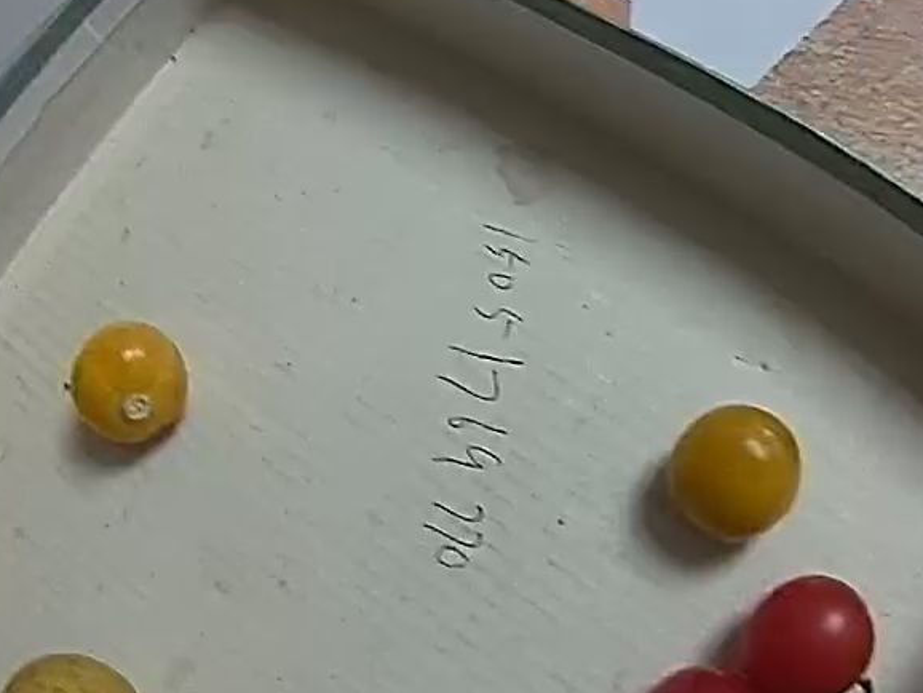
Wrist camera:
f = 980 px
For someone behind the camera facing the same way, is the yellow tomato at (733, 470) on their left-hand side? No
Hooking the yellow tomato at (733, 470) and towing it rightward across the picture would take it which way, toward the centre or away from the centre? Away from the centre
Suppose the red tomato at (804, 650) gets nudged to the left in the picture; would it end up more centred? Yes
